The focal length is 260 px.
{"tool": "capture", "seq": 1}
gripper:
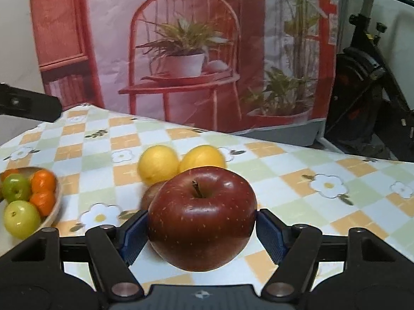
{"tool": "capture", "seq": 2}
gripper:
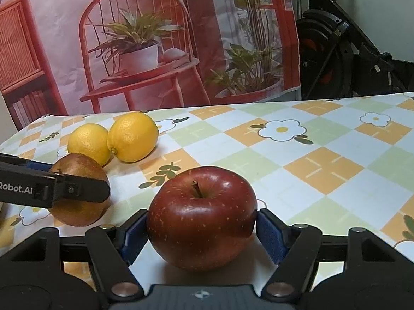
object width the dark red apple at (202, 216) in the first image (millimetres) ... 52
